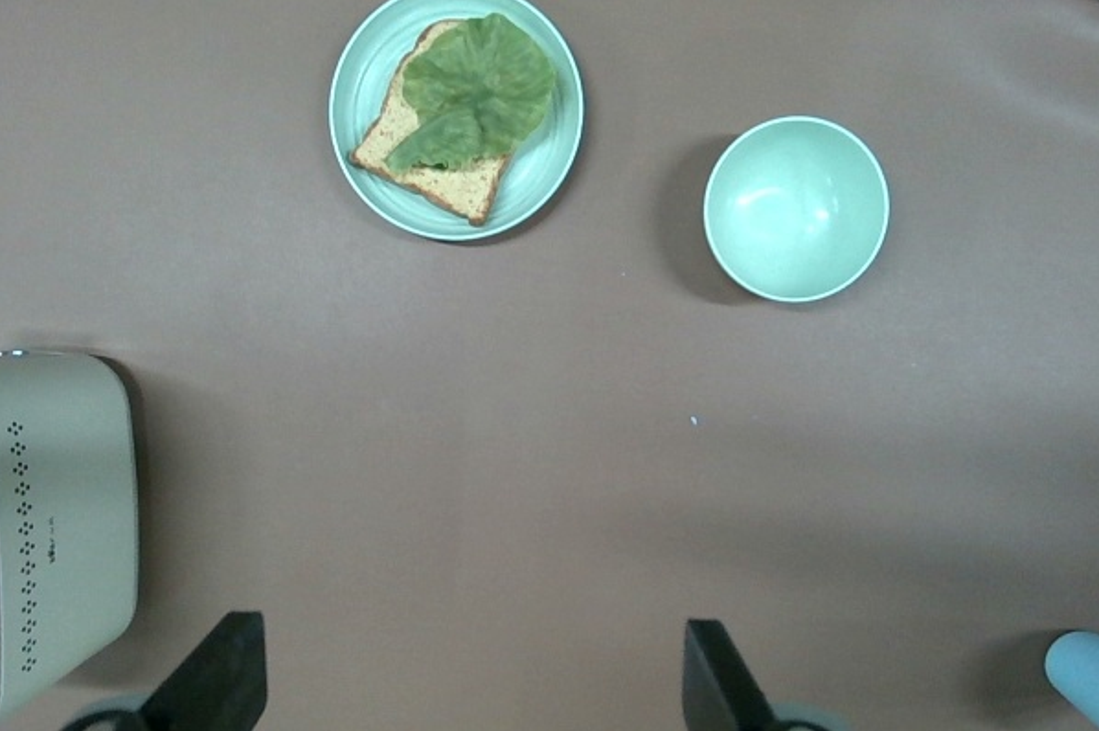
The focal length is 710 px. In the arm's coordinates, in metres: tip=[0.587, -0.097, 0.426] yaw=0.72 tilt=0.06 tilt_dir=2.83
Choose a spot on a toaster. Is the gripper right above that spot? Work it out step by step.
Toaster: at (30, 439)
Where the gripper would land: (526, 445)
Gap right in the image ~ -0.327 m
Gap up in the image ~ 0.022 m
Image right, in the arm's axes = (cos(yaw), sin(yaw)) = (cos(0.72), sin(0.72)) = (0.752, 0.659)
Image up, in the arm's axes = (-sin(yaw), cos(yaw)) = (-0.659, 0.752)
Move = gap right * image right + gap up * image up = -0.327 * (0.752, 0.659) + 0.022 * (-0.659, 0.752) = (-0.260, -0.199) m
Target = tip + move = (0.587, -0.097) + (-0.260, -0.199) = (0.327, -0.296) m
Distance to move = sqrt((-0.260)**2 + (-0.199)**2) = 0.327 m
Lined up (within 0.02 m)? 0.327 >= 0.02, so no
